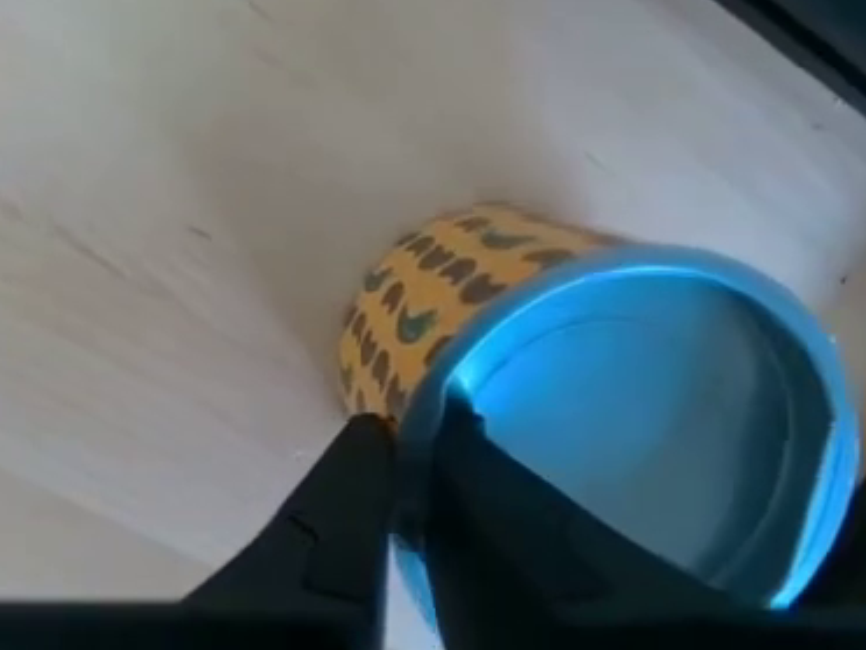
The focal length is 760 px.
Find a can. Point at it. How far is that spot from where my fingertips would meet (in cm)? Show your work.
Where the fingertips would meet: at (396, 462), depth: about 10.9 cm
Can: at (641, 364), depth: about 10.8 cm
Ahead = object depth - fingertip depth = 10.8 - 10.9 = -0.1 cm
Right of the fingertips: about 3.5 cm
Down from the fingertips: about -1.4 cm
Straight-line distance = sqrt(ahead^2 + right^2 + down^2) = sqrt((-0.1)^2 + 3.5^2 + (-1.4)^2) = 3.8 cm
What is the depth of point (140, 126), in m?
0.129
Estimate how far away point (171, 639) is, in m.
0.034
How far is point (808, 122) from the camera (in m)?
0.140
